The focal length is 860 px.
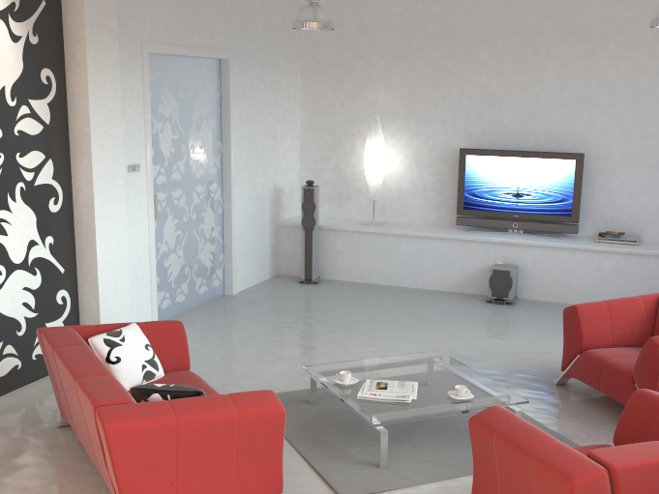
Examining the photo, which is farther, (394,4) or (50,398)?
(394,4)

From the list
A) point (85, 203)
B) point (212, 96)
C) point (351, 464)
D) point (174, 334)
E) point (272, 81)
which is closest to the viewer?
point (351, 464)

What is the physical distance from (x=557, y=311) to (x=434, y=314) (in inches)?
51.3

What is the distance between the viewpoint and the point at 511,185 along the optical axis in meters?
9.50

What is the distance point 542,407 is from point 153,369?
108 inches

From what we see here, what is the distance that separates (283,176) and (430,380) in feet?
16.4

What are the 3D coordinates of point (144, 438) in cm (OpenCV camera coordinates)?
(-86, 89, 399)

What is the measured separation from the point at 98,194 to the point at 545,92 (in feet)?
16.8

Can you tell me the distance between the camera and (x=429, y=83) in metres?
9.92

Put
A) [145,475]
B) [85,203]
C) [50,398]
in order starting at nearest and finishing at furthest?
[145,475] → [50,398] → [85,203]

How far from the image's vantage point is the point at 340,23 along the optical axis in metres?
10.2

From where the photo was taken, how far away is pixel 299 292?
946 cm

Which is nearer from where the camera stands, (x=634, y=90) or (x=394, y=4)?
(x=634, y=90)

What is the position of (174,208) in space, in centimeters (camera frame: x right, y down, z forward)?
(-148, -37, 831)

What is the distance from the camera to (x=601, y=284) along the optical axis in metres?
8.94

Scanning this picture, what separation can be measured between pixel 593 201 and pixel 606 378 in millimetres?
3978

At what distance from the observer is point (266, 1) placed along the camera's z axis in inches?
376

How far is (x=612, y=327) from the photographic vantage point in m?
6.25

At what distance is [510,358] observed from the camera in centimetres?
720

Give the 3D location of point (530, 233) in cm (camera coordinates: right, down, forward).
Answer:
(225, -15, 954)

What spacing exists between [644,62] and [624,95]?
381 mm

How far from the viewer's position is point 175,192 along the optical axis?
27.2ft

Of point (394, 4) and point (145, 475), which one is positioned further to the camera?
point (394, 4)
